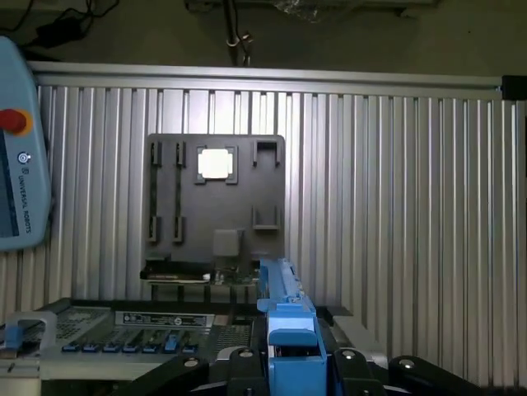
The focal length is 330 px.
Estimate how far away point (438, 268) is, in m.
0.49
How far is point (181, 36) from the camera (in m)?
1.32
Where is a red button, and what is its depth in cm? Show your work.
Pixel: (12, 121)
Endpoints: (13, 110), (13, 133)
Apparent size = 133 − 110 = 23 px
True size ≈ 3.0 cm
Distance from the camera = focal length × true size / apparent size = 330 × 3.0 / 23 = 43.0 cm
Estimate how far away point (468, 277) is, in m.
0.49
